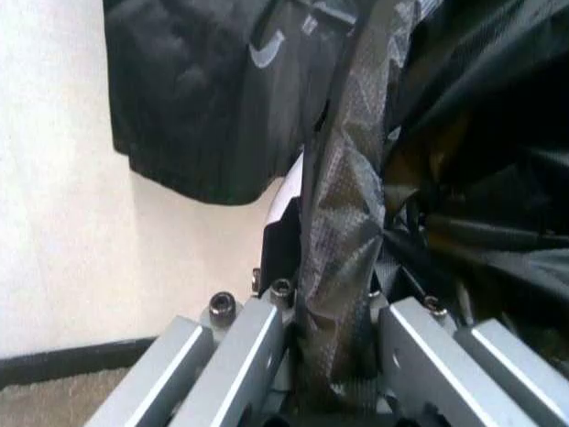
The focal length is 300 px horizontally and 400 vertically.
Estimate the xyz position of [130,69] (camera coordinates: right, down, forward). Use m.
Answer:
(-0.122, -0.086, 0.233)

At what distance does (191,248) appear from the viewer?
43.7 centimetres

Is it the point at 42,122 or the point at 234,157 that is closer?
the point at 234,157

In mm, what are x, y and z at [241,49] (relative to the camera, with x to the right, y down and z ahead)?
(-32, -90, 218)

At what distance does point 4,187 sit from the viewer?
0.31m

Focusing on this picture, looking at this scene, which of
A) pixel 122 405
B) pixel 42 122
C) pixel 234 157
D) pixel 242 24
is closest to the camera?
pixel 122 405

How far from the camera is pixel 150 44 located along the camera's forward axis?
0.22 metres

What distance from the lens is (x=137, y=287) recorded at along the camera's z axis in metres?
0.44

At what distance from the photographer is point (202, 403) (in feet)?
0.20

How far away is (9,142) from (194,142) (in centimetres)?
20.4

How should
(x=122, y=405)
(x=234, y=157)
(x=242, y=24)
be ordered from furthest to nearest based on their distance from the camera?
(x=234, y=157)
(x=242, y=24)
(x=122, y=405)

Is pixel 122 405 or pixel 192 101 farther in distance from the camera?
pixel 192 101

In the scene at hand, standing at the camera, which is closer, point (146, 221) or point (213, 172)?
point (213, 172)

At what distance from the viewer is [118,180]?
349 millimetres

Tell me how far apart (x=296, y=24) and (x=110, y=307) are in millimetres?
404

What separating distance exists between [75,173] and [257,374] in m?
0.35

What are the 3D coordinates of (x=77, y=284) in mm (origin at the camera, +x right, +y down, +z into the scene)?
(-286, 74, 402)

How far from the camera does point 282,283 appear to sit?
0.10m

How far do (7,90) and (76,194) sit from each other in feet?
0.33

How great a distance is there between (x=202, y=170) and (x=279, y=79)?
3.51 inches

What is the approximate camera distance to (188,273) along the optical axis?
461 mm

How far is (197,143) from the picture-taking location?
24.9 centimetres
